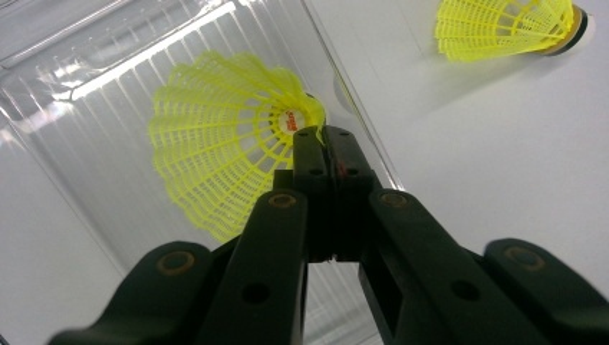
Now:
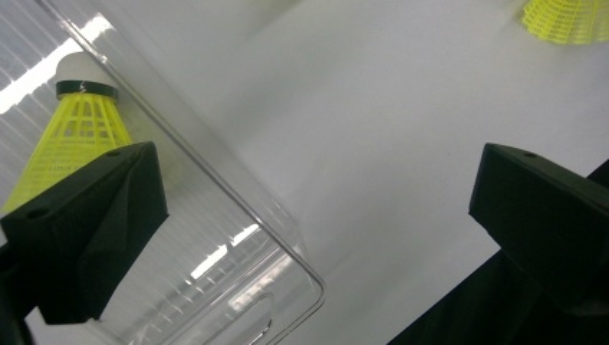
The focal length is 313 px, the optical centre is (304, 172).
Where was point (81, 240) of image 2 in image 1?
on the gripper
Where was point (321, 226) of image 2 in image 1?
hidden
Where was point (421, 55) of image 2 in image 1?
[577, 156]
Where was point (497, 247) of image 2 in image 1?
out of view
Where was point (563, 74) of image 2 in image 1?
out of view
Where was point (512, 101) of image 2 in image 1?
out of view
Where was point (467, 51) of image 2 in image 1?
out of view
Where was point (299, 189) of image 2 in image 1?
hidden
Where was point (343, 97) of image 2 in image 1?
[497, 185]
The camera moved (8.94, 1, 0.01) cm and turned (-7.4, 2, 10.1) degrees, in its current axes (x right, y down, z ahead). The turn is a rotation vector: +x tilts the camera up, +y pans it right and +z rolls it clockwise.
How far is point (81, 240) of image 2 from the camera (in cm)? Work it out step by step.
In image 1: it moves with the camera, so can't triangulate
Depth by eye ≈ 5.9 cm
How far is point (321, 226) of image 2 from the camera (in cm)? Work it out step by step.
In image 1: hidden, so can't triangulate
Depth by eye ≈ 22.3 cm
